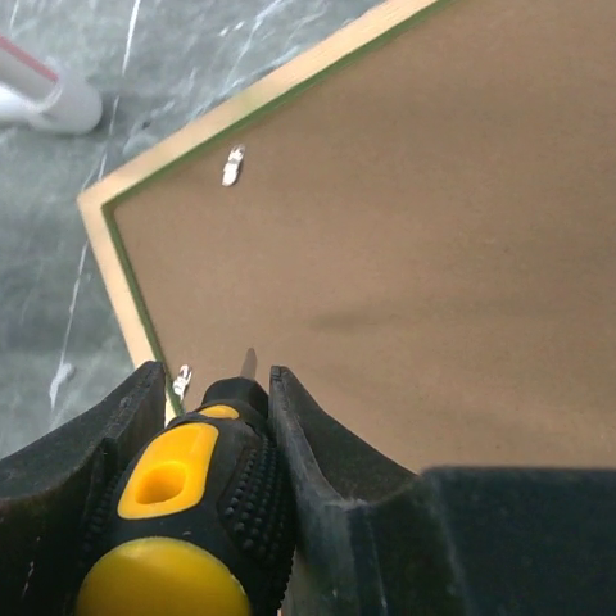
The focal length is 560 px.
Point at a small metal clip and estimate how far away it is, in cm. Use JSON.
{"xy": [232, 167], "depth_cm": 32.2}
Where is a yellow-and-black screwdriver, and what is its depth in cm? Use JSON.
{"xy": [191, 533], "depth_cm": 7.6}
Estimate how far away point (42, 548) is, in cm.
6.2
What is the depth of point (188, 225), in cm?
33.2
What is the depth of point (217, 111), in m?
0.322
